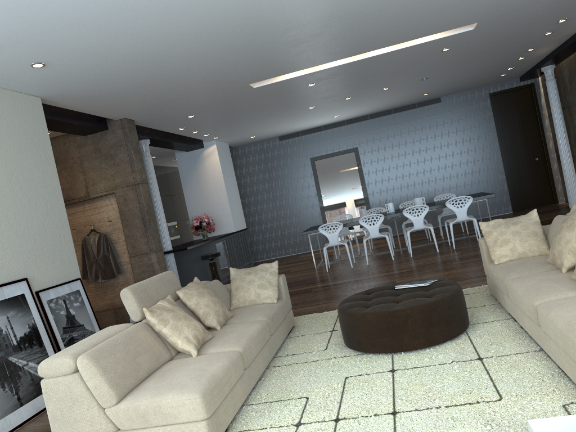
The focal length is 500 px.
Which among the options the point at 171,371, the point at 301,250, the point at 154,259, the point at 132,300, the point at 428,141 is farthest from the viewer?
the point at 301,250

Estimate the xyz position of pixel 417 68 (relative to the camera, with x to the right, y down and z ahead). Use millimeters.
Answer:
(2093, -2384, 8054)

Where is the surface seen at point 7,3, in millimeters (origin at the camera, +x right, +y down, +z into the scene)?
(-1866, -1416, 3319)

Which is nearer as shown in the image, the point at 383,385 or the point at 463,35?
the point at 383,385

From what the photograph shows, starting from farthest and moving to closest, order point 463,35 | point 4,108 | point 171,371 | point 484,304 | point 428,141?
1. point 428,141
2. point 463,35
3. point 4,108
4. point 484,304
5. point 171,371

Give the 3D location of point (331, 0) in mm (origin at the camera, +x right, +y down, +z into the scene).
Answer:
(386, -1929, 4473)

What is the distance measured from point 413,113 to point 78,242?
26.3ft

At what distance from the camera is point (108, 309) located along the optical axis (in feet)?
24.6

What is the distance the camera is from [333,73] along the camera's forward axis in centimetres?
719

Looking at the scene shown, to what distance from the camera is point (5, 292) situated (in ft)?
14.3

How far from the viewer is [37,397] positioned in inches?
168

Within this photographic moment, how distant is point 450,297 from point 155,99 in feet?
15.0

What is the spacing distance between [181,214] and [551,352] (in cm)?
1196

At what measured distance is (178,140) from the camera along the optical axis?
969 centimetres

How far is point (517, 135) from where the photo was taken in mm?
11527

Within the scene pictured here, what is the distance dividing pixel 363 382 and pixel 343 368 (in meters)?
0.36

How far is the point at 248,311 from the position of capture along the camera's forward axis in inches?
183

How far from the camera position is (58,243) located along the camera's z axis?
5219mm

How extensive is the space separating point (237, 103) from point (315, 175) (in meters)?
4.82

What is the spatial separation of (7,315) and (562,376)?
4234 millimetres

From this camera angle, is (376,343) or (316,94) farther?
(316,94)

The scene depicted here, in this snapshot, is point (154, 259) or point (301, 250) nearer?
point (154, 259)

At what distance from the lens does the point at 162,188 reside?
43.1ft
